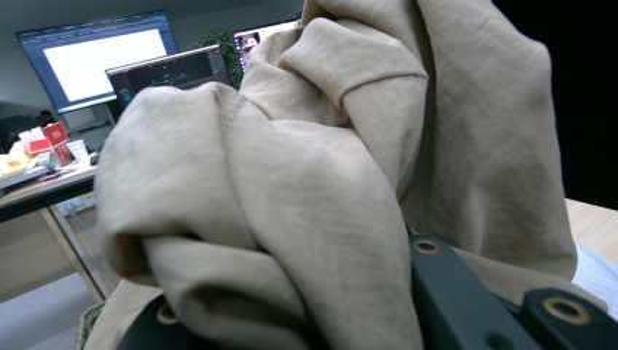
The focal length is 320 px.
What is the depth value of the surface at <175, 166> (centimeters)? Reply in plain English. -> 6.0 cm or so.
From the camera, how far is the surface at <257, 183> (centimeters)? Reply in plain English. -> Roughly 6.1 cm.
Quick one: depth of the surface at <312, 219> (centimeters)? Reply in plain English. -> Looks like 6.1 cm.
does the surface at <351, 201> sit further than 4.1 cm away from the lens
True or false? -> true
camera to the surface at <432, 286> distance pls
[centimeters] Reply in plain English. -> 6.3 cm from the camera.
